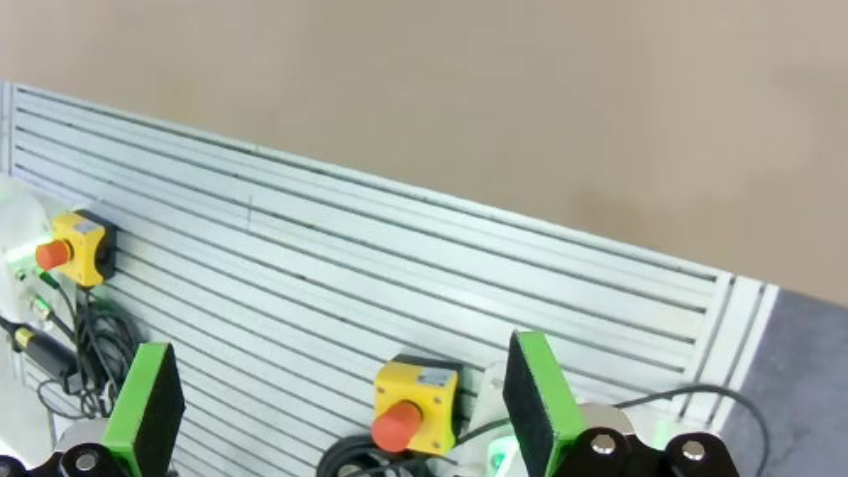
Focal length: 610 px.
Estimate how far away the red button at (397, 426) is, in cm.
54.3
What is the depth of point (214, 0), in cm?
48.0
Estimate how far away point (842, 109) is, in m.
0.276
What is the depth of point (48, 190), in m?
0.861
